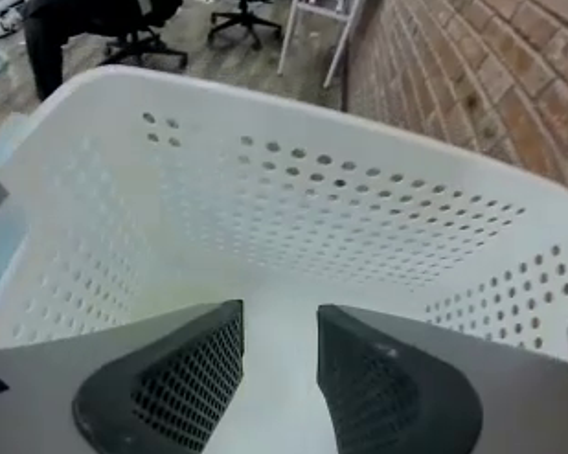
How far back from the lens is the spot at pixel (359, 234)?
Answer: 22 centimetres, roughly.
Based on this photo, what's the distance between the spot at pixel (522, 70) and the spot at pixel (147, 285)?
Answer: I get 58 centimetres.
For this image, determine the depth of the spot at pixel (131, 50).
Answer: 136 centimetres.
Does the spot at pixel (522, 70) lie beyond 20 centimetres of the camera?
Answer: yes
